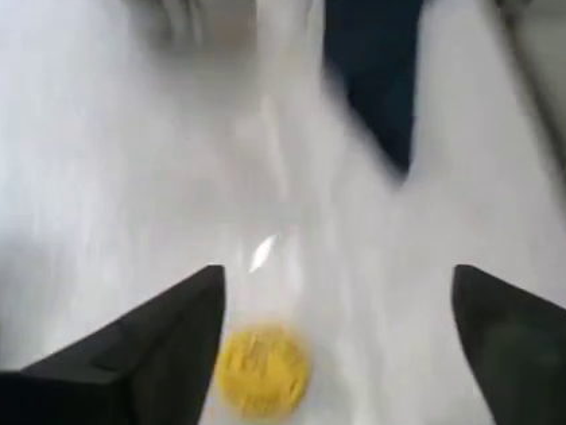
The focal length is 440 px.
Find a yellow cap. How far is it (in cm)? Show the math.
Pixel: (262, 367)
Opposite edges: (262, 324), (262, 418)
Apparent span = 418 - 324 = 94 px
True span ≈ 4.6 cm
Distance = focal length * true span / apparent span = 440 * 4.6 / 94 = 21.5 cm
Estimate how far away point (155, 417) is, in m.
0.066
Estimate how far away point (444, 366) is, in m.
0.337
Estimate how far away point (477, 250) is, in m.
0.372
